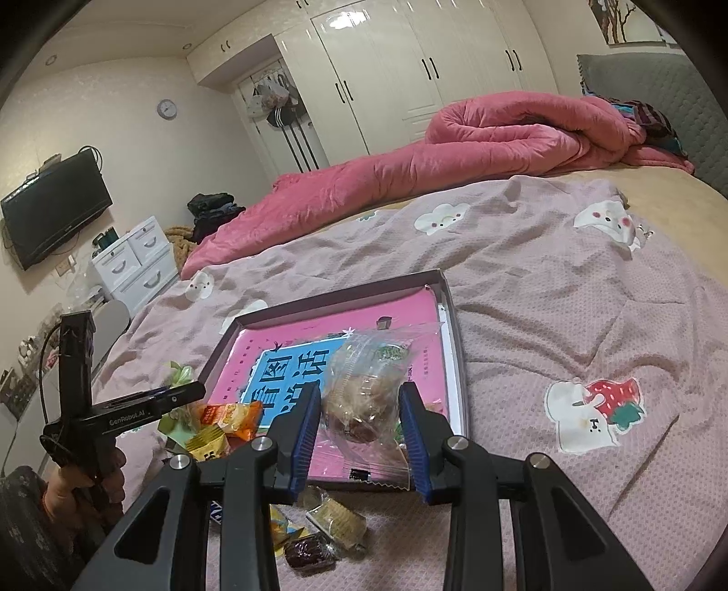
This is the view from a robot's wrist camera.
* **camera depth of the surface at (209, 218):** 182.5 centimetres
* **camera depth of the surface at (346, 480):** 15.7 centimetres
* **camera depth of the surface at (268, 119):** 256.0 centimetres
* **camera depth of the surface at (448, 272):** 33.3 centimetres
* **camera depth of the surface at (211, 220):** 181.0 centimetres
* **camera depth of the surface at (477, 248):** 33.0 centimetres
